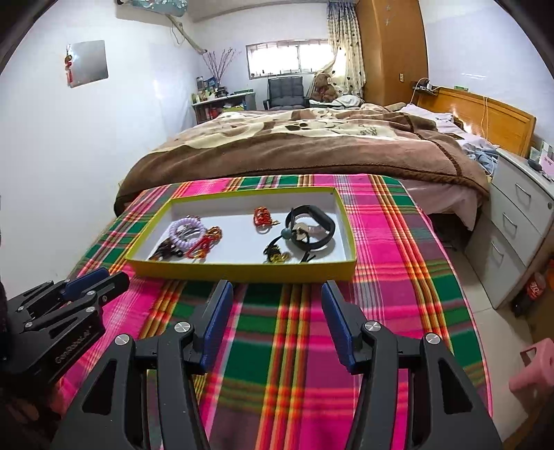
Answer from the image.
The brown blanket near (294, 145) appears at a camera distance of 78 cm.
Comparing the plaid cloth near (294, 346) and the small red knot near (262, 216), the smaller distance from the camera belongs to the plaid cloth.
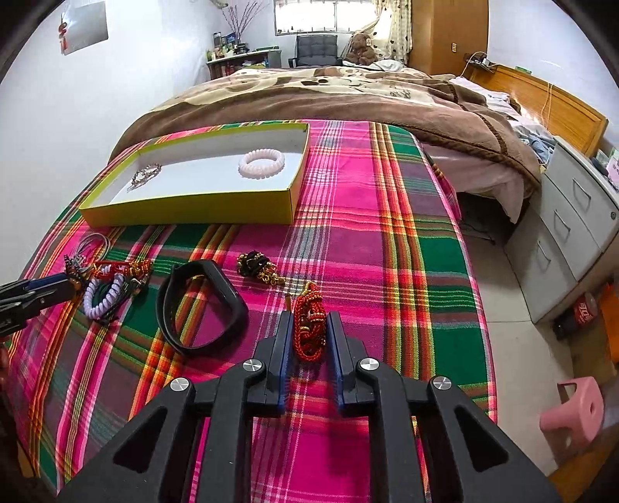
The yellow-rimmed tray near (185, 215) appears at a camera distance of 19 cm.
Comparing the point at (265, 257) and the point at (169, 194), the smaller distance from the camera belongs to the point at (265, 257).
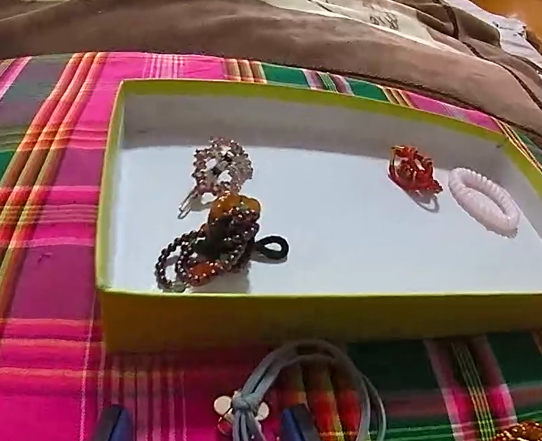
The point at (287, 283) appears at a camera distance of 17 cm.
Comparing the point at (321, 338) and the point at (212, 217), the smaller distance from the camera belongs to the point at (321, 338).
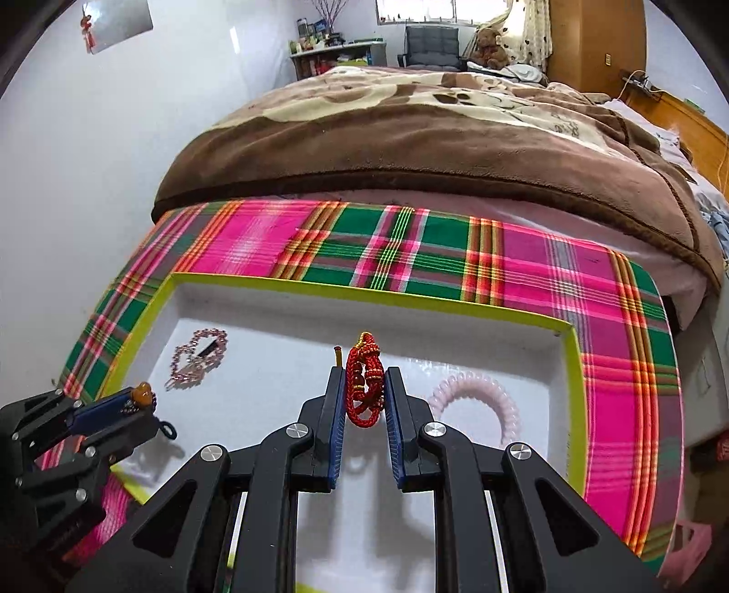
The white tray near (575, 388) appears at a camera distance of 11 cm.
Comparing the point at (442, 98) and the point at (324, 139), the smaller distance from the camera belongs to the point at (324, 139).
